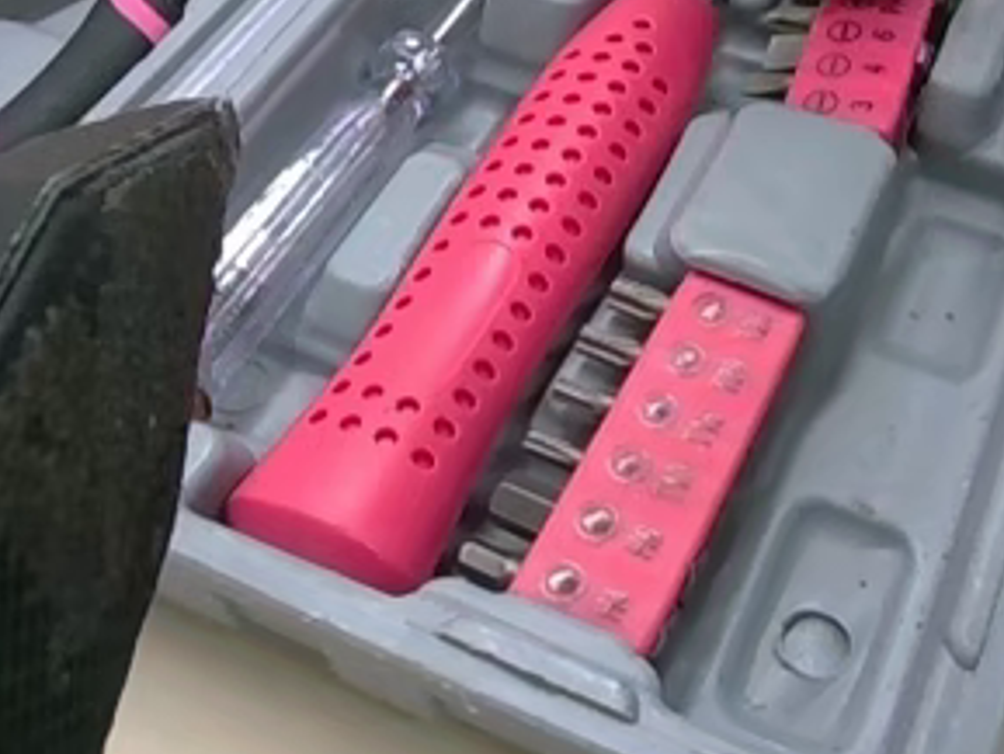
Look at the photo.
teleop here, will the pink driver handle fit between the pads at 8.1mm open?
no

How far does the camera sit from the pink driver handle, in millimetres? Reply in plain English.
Looks like 157mm.

